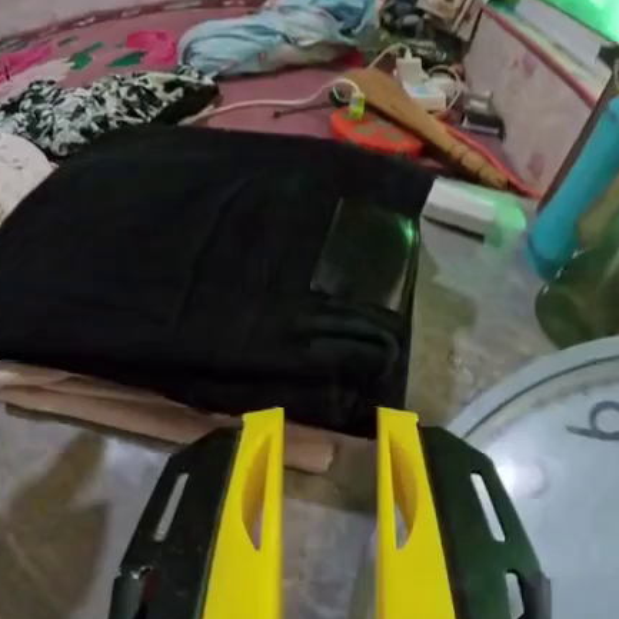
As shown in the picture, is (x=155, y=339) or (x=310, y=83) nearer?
(x=155, y=339)

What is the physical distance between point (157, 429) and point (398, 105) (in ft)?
2.337

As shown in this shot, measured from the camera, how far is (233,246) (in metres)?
0.242

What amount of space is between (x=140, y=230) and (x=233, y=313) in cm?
9.3

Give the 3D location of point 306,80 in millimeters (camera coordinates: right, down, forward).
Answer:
(-10, -567, 936)

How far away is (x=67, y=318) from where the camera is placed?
0.212 m

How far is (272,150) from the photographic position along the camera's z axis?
30.1 cm

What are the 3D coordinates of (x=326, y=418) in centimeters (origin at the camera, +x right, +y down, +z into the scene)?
(0.9, 5.4, 19.7)

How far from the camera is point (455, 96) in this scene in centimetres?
87.5

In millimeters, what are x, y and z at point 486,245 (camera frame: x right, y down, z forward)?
(156, -63, 342)

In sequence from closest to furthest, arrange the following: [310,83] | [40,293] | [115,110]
1. [40,293]
2. [115,110]
3. [310,83]

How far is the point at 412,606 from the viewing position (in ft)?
0.178

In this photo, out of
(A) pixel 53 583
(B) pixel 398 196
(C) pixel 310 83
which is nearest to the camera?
(A) pixel 53 583

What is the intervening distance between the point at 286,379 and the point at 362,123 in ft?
2.069

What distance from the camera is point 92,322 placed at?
0.211 metres

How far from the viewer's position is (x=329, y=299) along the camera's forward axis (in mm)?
221

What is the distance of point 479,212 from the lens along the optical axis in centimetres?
33.8

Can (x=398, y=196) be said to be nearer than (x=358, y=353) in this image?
No

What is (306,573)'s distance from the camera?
0.184 m

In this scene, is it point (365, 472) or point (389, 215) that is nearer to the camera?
point (365, 472)

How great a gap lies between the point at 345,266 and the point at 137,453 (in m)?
0.166

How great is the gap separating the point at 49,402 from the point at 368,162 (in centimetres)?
27.0

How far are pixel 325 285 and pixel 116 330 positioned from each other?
4.65 inches
